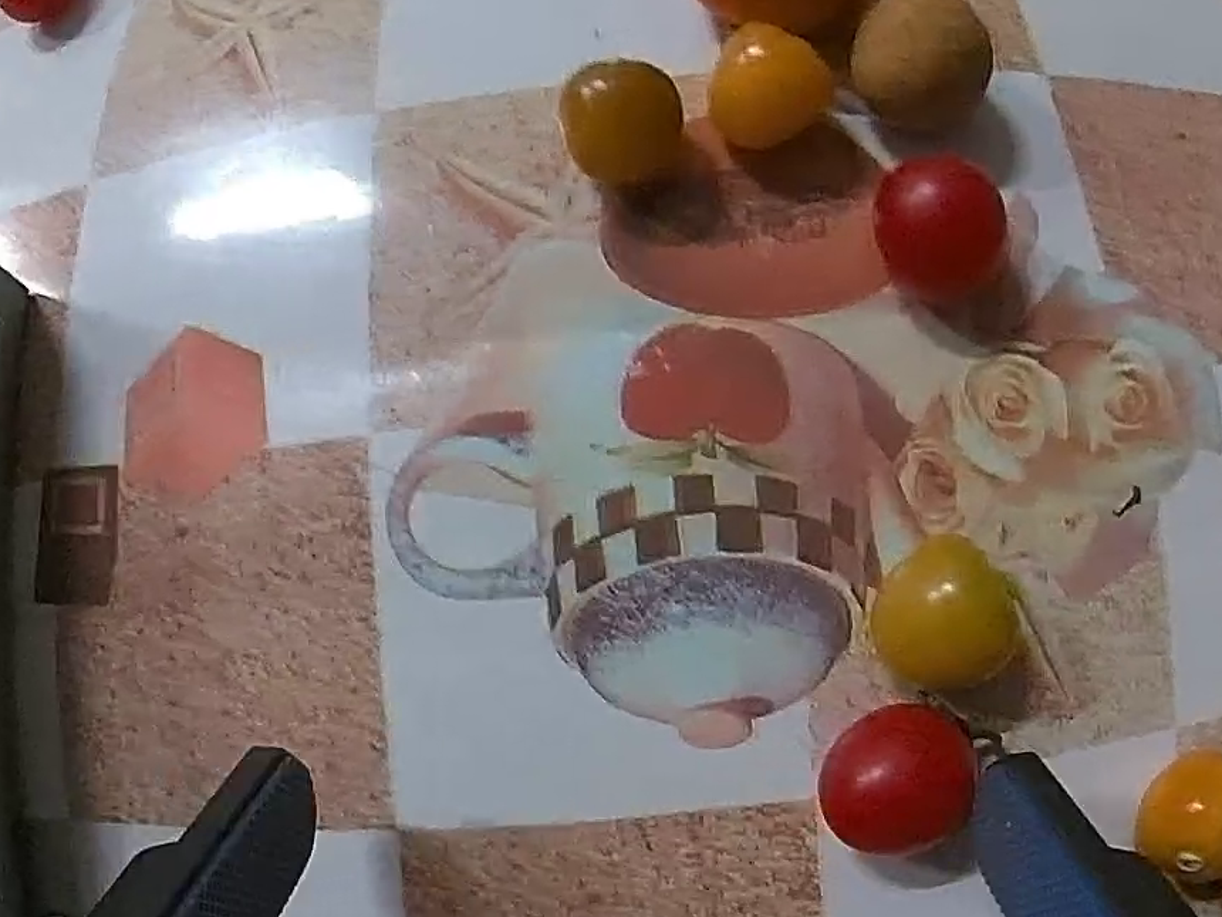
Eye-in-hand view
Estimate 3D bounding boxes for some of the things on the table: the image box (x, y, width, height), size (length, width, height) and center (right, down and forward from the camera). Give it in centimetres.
red cherry tomato: [874, 156, 133, 145]; [2.1, 2.0, 1.9]; [5.3, -3.6, 13.3] cm
small orange fruit: [708, 23, 126, 128]; [1.9, 1.9, 1.8]; [2.6, -6.1, 14.1] cm

